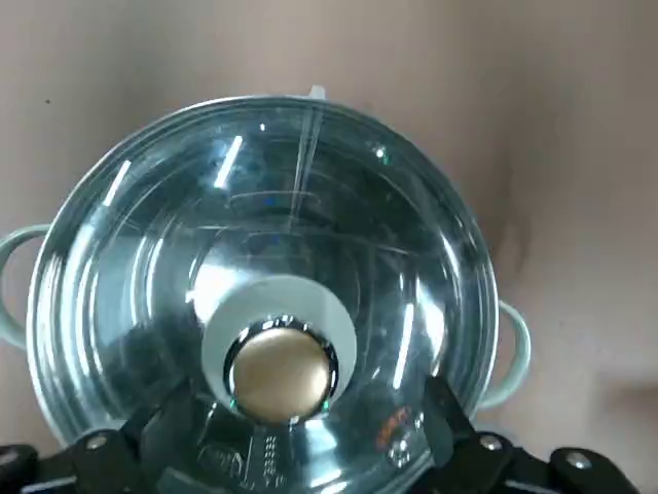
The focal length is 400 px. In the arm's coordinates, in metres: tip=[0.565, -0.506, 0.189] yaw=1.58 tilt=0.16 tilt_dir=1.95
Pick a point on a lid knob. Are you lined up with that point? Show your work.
Lid knob: pixel (281, 368)
Going straight down, the gripper lands at: (309, 380)
Offset right in the image ≈ -0.011 m
Offset up in the image ≈ 0.005 m
Image right, in the arm's axes = (cos(yaw), sin(yaw)) = (cos(1.58), sin(1.58)) = (-0.009, 1.000)
Image up, in the arm's axes = (-sin(yaw), cos(yaw)) = (-1.000, -0.009)
Move = offset right · image right + offset up · image up = -0.011 · (-0.009, 1.000) + 0.005 · (-1.000, -0.009) = (-0.005, -0.011) m
New position = tip + move = (0.565, -0.506) + (-0.005, -0.011) = (0.560, -0.517) m
Length of the move = √((-0.005)² + (-0.011)²) = 0.012 m
Lined up (within 0.02 m)? 0.012 < 0.02, so yes
